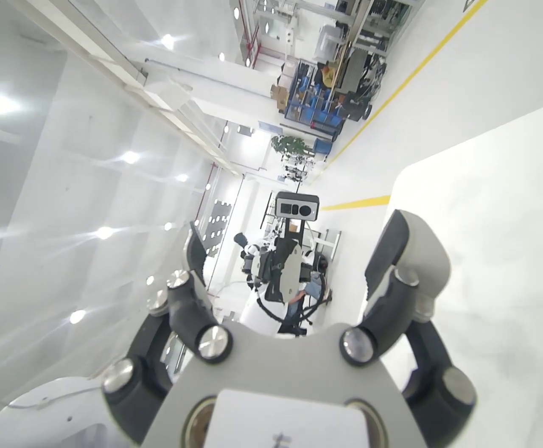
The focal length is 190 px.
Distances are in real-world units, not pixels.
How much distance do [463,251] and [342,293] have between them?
2.11 metres

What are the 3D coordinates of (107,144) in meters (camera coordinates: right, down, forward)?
(-3.838, -1.383, 4.024)

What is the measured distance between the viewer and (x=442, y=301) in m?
0.32

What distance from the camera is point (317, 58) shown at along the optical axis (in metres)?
3.55

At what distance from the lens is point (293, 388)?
50 mm

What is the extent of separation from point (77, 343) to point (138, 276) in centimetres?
163.9

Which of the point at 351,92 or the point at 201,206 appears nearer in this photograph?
the point at 351,92

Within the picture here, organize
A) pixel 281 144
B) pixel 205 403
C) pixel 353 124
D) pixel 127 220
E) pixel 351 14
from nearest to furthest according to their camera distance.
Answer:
pixel 205 403 < pixel 351 14 < pixel 353 124 < pixel 127 220 < pixel 281 144

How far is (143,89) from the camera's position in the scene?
439.7 cm

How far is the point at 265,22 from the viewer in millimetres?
5509

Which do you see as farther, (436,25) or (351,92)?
(351,92)

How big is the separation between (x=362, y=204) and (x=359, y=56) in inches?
112.97

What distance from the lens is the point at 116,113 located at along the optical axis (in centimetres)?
412.1

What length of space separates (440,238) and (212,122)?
7.68 metres

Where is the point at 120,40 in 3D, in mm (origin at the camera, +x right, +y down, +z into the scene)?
(-3521, -3564, 3976)

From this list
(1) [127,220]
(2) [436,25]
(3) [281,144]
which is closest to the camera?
(2) [436,25]

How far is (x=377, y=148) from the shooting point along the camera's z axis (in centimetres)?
247.4

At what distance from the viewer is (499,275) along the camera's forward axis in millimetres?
252

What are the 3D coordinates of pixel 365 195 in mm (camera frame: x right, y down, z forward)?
(989, -175, 2411)

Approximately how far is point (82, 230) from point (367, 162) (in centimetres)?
546.9

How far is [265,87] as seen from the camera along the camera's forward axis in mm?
5012

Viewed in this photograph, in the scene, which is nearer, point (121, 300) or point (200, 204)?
point (121, 300)

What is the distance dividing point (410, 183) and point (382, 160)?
1.98 meters
